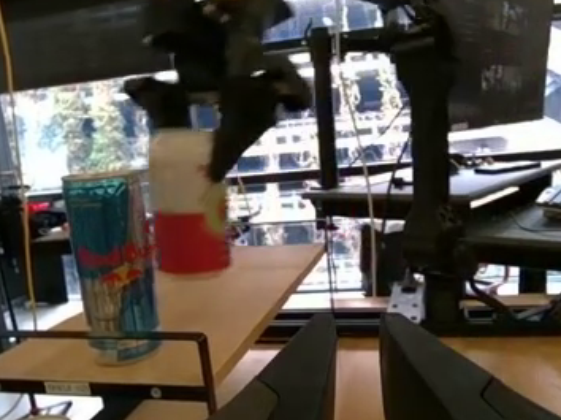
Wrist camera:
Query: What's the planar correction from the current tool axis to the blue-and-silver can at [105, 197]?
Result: Shift 14.4cm to the left and 3.1cm down.
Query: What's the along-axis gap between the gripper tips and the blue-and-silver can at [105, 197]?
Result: 23.4cm more.
